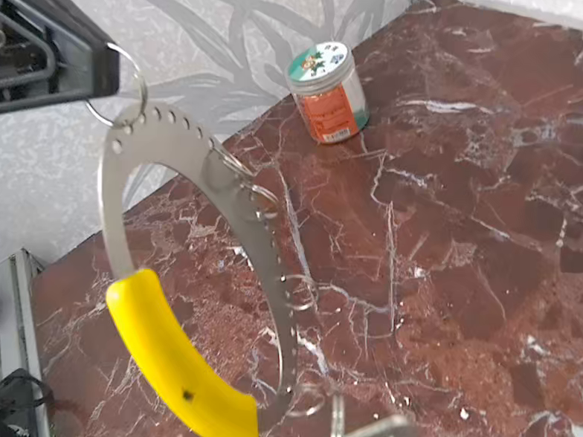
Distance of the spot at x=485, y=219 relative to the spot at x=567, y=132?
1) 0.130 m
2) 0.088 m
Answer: 1
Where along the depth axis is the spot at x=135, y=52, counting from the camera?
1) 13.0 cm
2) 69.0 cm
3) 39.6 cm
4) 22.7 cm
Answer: 2
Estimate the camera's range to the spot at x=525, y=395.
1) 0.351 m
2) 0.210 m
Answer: 1
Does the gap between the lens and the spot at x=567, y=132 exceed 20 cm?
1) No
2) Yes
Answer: 2
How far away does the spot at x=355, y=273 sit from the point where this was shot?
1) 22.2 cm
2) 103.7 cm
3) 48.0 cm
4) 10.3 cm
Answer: 3
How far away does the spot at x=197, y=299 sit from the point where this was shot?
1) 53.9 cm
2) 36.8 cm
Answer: 1
